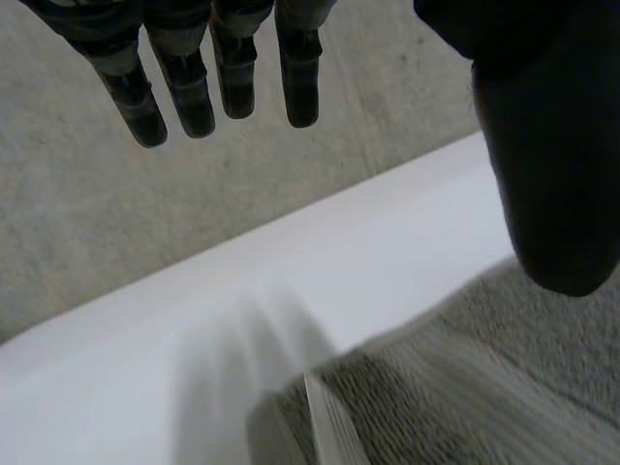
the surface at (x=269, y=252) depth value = 45 cm
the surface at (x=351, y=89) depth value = 56 cm
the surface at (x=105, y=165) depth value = 47 cm
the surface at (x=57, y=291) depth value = 48 cm
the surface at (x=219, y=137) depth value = 51 cm
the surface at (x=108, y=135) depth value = 47 cm
